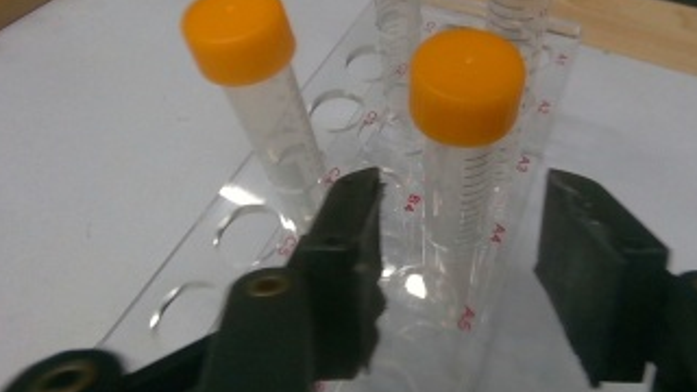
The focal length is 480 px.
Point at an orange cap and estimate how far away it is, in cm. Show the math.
Position in the image: (234, 20)
Opposite edges: (194, 57), (284, 12)
Size in pixels = √((284 - 194)² + (57 - 12)²) = 101 px
True size ≈ 2.0 cm
Depth = focal length × true size / size in pixels = 480 × 2.0 / 101 = 9.5 cm
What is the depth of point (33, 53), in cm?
28.3
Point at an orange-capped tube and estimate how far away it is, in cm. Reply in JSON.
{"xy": [469, 68], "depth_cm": 8.3}
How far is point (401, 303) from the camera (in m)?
0.112
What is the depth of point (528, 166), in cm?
13.6
